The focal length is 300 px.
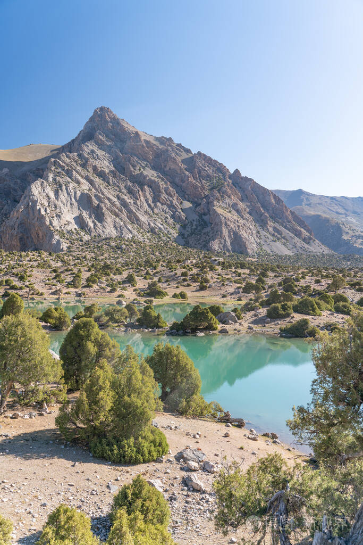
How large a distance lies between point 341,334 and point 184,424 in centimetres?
947

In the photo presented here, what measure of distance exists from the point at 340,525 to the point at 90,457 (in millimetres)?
7524

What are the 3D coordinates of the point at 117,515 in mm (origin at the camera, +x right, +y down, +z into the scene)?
(-1257, 4742, 5789)

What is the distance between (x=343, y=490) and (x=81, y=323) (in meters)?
13.6

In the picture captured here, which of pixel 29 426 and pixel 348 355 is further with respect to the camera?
pixel 29 426

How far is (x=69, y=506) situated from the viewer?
6.89 m

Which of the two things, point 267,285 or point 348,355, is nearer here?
point 348,355

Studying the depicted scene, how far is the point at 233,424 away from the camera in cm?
1484

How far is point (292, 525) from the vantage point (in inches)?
195

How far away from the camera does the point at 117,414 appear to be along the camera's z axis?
1029 cm

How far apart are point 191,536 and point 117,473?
305 cm

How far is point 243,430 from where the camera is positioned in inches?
557

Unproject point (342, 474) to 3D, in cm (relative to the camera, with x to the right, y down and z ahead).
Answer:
(309, 389, 571)

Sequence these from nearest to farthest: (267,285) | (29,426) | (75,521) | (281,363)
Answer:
(75,521) < (29,426) < (281,363) < (267,285)

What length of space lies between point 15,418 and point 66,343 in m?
4.62

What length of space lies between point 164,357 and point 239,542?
34.1 ft

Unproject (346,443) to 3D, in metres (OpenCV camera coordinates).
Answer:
(3.45, 3.56, 6.18)

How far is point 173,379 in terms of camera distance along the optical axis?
1606 centimetres

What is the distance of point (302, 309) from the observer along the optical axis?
38.5 m

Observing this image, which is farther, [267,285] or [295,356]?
[267,285]

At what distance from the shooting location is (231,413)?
1681cm

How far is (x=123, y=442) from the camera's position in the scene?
384 inches

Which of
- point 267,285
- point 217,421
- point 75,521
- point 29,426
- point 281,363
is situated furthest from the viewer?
point 267,285
